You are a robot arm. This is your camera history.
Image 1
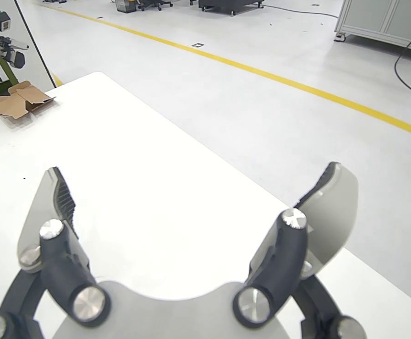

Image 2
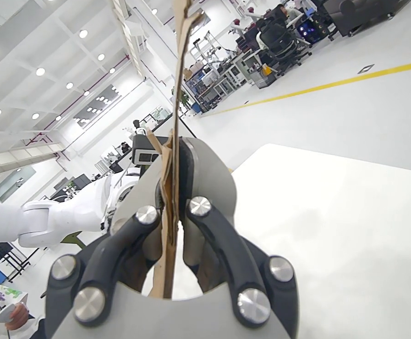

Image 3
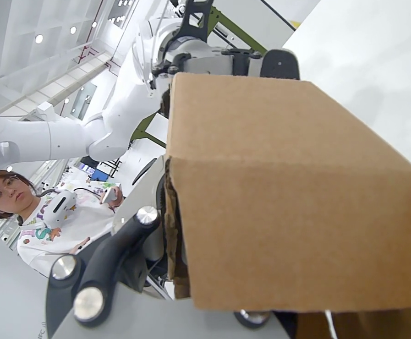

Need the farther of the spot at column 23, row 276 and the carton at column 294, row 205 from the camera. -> The spot at column 23, row 276
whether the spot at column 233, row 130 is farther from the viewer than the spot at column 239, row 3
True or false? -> False
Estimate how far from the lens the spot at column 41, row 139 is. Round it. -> About 41 cm
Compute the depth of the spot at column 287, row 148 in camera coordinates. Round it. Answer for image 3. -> About 7 cm
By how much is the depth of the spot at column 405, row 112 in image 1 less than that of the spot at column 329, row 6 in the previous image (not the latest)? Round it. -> 46 cm
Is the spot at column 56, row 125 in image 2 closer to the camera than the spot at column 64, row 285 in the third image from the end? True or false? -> False
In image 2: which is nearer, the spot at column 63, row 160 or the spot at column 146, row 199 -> The spot at column 146, row 199
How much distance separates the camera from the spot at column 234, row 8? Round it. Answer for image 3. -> About 119 cm
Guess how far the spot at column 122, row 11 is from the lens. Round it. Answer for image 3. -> About 466 cm
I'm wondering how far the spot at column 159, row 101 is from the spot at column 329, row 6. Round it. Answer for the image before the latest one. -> About 413 cm
